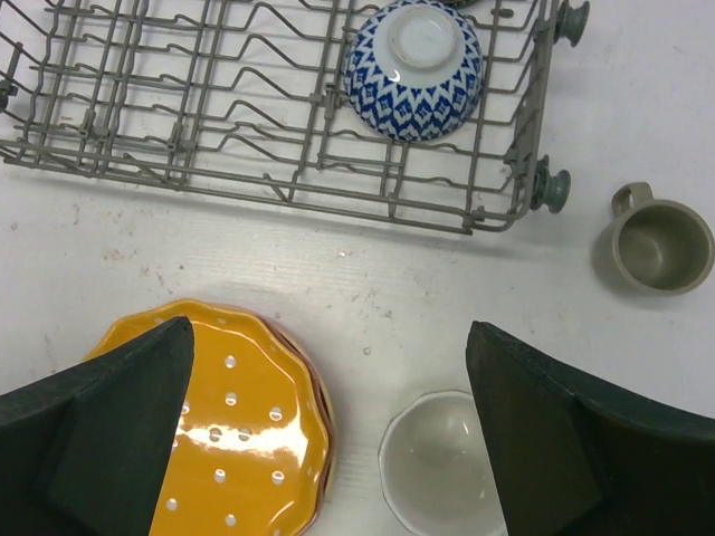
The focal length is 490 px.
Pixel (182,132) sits 42.2 centimetres from the camera.
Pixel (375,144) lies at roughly 41.1 centimetres from the camera.
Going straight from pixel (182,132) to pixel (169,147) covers 2.0 centimetres.
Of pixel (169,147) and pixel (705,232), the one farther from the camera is pixel (169,147).
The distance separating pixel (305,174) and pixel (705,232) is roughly 29.6 centimetres.
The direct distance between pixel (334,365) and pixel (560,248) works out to 20.2 centimetres.
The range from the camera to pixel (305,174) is 41.3 centimetres.
